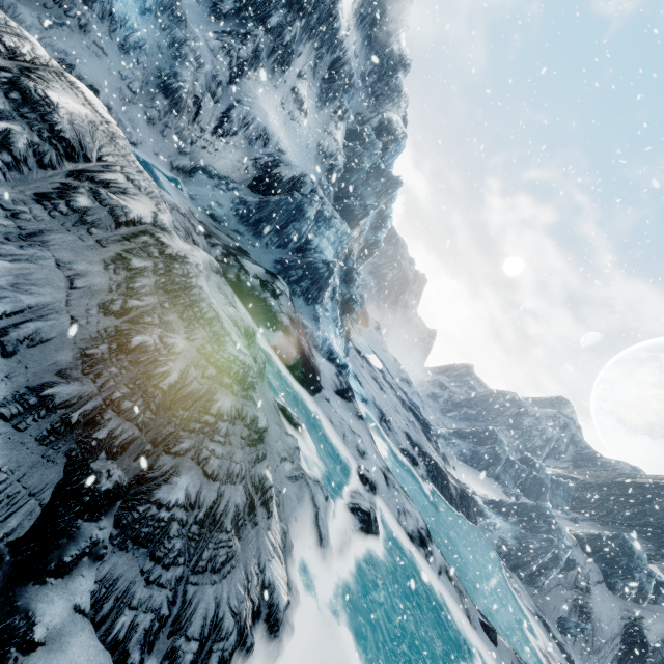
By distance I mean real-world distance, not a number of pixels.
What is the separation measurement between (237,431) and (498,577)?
2551 centimetres

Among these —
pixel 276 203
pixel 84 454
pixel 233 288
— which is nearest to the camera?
pixel 84 454

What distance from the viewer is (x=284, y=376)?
10203mm

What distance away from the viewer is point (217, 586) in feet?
10.6

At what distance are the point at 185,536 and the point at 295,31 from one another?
1176 inches

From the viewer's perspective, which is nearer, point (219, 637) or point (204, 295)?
point (219, 637)

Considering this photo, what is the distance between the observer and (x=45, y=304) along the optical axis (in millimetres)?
3193

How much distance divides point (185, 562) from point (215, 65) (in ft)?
65.9

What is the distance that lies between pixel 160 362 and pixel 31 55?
5202mm

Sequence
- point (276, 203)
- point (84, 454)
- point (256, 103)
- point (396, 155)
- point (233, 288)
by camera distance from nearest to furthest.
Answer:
point (84, 454), point (233, 288), point (276, 203), point (256, 103), point (396, 155)

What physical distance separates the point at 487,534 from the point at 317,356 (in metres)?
24.6

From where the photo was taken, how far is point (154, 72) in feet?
42.3

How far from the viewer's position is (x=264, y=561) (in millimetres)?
4004

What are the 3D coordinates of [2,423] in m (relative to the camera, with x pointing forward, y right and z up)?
(2.54, -2.52, -0.70)

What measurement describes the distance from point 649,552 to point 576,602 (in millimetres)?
19379

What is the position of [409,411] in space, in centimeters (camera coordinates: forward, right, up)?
(3391, 789, -811)

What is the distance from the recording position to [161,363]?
346 cm

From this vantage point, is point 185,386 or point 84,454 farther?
point 185,386

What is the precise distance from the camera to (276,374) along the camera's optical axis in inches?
391

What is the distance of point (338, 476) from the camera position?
9180 millimetres

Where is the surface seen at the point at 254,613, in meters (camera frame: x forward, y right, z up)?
(3.62, -0.84, -3.07)

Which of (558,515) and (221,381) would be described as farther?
(558,515)

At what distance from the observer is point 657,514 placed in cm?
4250
